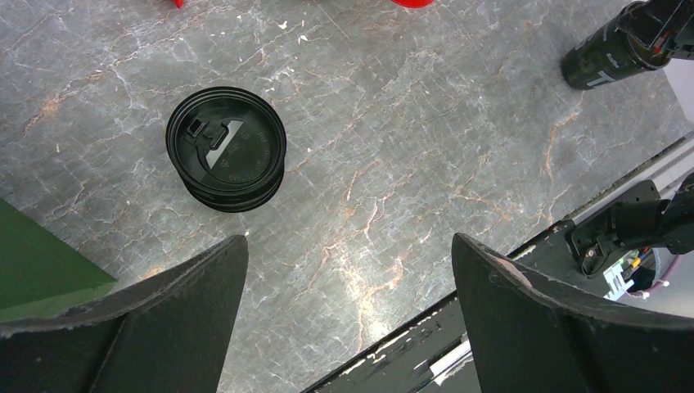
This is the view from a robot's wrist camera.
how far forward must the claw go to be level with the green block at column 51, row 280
About 1.6 cm
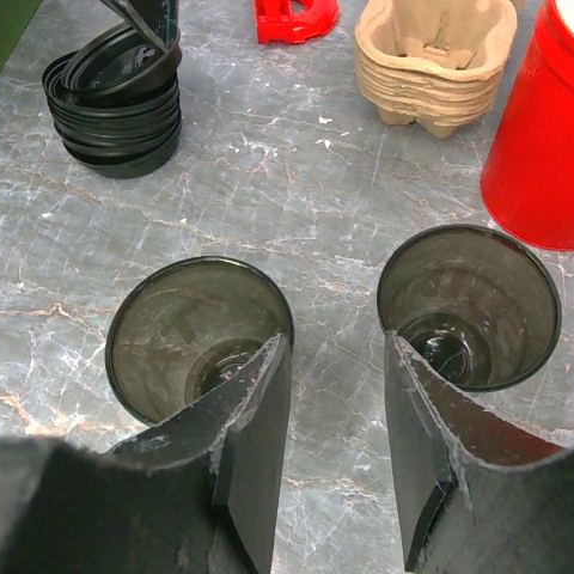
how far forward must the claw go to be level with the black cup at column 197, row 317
About 8.9 cm
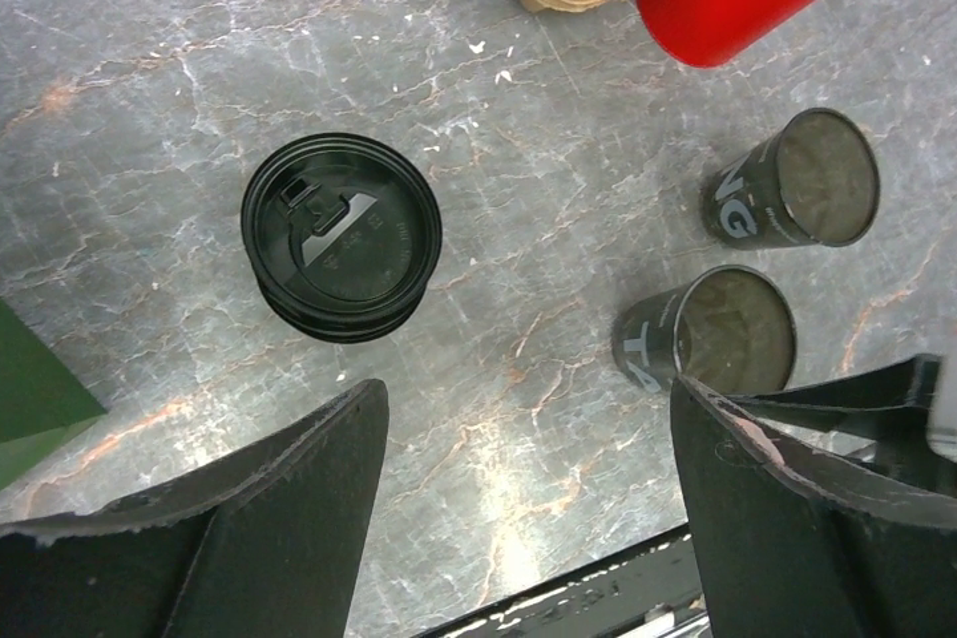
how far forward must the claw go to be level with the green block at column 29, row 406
About 3.7 cm
